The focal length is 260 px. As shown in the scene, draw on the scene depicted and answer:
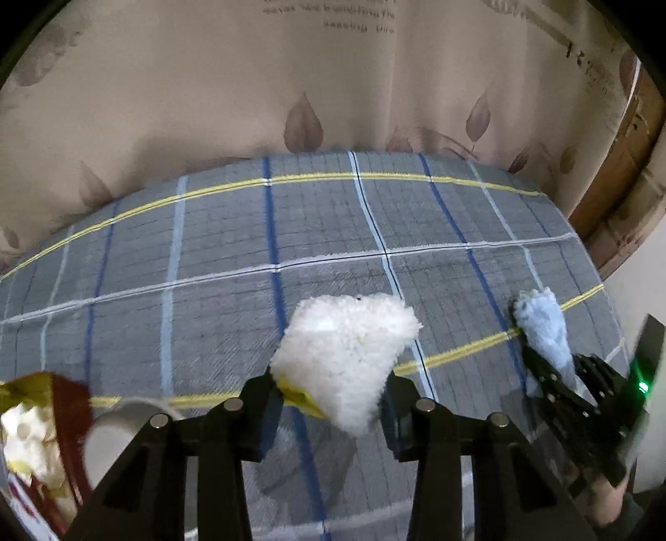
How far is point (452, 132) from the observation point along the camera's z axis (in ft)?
0.97

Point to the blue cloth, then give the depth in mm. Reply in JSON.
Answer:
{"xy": [543, 329], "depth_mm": 172}

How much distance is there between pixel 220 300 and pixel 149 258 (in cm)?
10.3

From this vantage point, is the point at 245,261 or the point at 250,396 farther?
the point at 245,261

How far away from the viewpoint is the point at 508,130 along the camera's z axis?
0.944ft

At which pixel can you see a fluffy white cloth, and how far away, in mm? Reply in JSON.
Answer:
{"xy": [346, 354], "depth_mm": 88}

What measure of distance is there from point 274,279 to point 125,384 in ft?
0.55

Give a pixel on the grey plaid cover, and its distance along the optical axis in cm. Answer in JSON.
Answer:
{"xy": [208, 300], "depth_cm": 20.2}

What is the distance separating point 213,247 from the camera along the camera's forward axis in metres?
0.23

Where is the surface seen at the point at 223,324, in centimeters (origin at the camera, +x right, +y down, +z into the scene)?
(-8.5, 3.1, 19.2)

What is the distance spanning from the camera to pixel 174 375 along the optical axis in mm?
167

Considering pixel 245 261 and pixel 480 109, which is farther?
pixel 480 109

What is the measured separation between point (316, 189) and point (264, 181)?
0.191ft

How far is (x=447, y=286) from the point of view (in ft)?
0.75

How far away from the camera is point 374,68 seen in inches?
7.61

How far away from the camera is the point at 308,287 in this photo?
21.5 cm

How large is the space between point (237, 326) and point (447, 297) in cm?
18.8

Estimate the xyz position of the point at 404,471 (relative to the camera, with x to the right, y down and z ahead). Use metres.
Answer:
(0.056, 0.136, 0.145)

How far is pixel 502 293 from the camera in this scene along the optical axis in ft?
0.75

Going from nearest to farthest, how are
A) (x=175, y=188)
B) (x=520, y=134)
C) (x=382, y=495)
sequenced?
1. (x=382, y=495)
2. (x=175, y=188)
3. (x=520, y=134)
